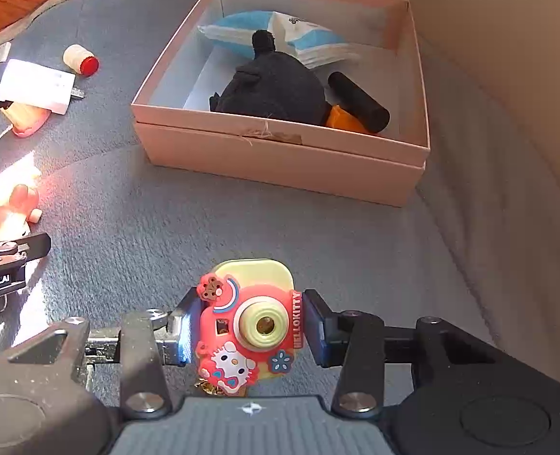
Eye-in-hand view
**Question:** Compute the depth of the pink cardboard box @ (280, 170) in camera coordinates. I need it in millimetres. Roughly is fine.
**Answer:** 241 millimeters.

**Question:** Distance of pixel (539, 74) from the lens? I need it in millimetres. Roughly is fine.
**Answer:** 227 millimeters.

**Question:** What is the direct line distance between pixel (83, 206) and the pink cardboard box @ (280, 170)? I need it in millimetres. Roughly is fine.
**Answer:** 154 millimeters.

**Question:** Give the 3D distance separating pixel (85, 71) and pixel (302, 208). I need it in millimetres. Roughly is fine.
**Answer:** 265 millimeters.

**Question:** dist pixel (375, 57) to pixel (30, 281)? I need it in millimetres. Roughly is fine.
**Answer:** 363 millimeters.

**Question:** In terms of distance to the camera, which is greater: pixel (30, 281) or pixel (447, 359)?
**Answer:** Pixel (30, 281).

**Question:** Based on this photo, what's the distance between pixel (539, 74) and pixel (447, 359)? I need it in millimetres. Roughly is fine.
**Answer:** 288 millimeters.

